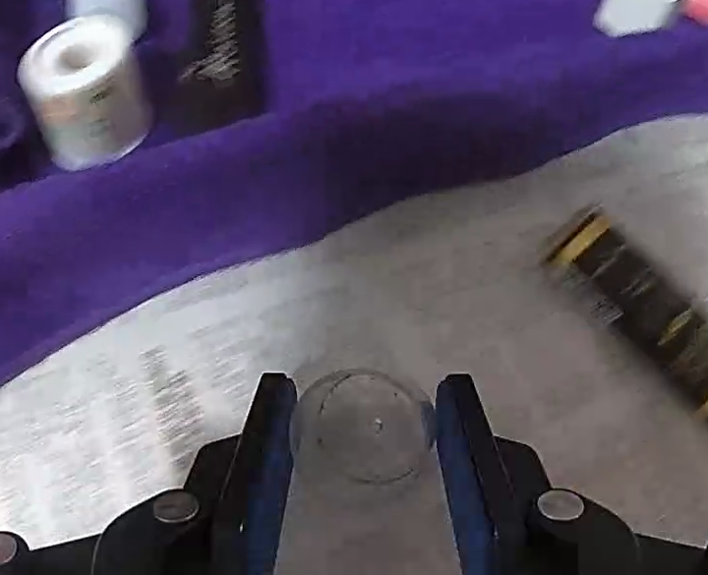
| the surface at (672, 78) camera range | 164 millimeters |
| the surface at (464, 511) depth (from camera) | 85 millimeters |
| foreground pick, the surface at (151, 260) vs the surface at (213, 51) | the surface at (151, 260) |
| farther item, the surface at (695, 22) vs the surface at (549, 61) | the surface at (695, 22) |
| depth of the surface at (424, 297) | 151 millimeters |
| range the surface at (672, 78) to the surface at (424, 297) | 108 millimeters |
| Distance (the surface at (213, 51), the surface at (151, 260)) | 68 millimeters |
| dist the surface at (695, 22) to the surface at (549, 61) | 133 millimeters |
